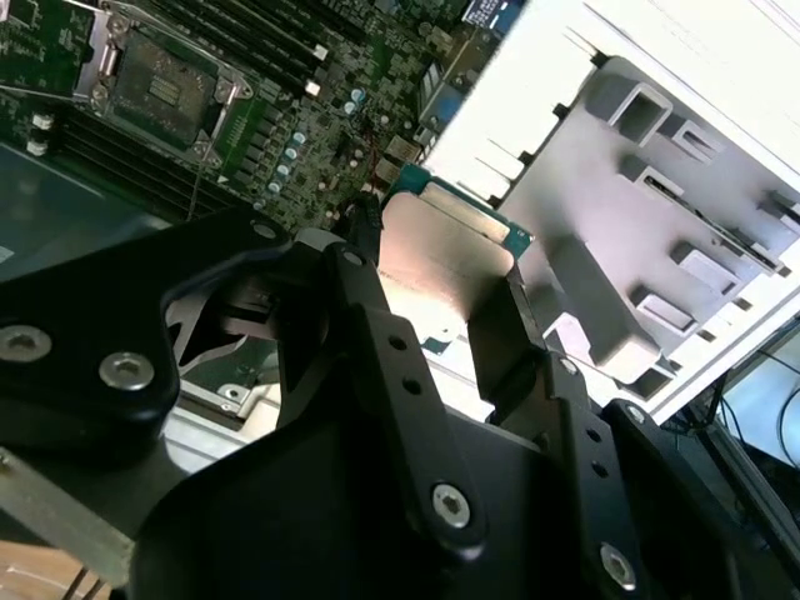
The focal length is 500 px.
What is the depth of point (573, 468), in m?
0.085
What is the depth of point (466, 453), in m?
0.084
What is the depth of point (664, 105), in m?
0.305
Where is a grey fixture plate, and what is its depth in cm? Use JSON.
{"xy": [570, 190], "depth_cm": 37.3}
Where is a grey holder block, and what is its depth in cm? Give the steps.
Position in the image: (629, 105)
Opposite edges: (601, 86), (660, 126)
Size in pixels = √((660 − 601)² + (126 − 86)²) = 71 px
Real size ≈ 4.8 cm
Distance from the camera = focal length × real size ÷ size in pixels = 500 × 4.8 ÷ 71 = 33.8 cm
